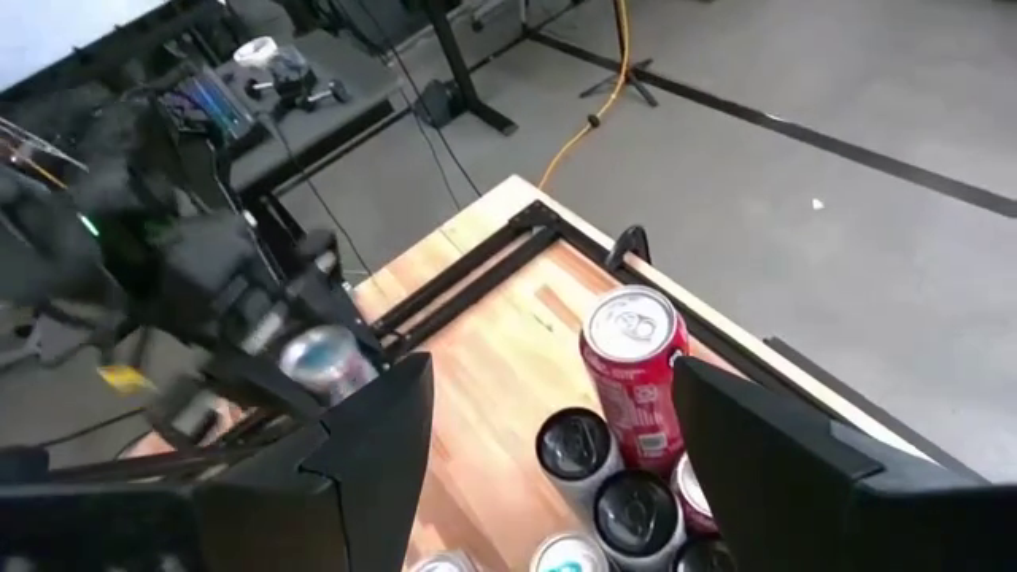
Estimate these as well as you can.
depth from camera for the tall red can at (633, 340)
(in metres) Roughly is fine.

0.29 m, roughly.

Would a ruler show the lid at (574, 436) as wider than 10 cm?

No.

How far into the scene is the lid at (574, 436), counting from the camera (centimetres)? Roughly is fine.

Around 36 cm.

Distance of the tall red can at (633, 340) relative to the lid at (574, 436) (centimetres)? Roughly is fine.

Around 11 cm.

